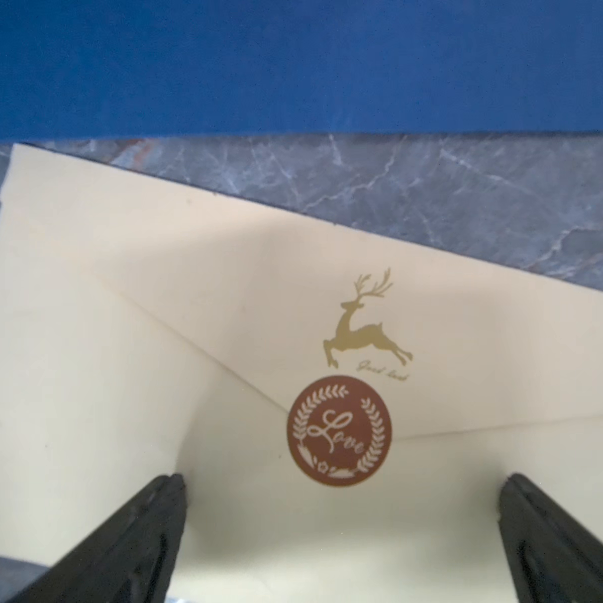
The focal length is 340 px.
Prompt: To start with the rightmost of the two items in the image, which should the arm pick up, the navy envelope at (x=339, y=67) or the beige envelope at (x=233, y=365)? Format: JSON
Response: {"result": "the navy envelope"}

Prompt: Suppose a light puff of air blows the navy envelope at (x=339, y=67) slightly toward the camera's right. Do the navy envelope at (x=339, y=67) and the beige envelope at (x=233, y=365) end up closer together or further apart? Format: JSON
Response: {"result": "further apart"}

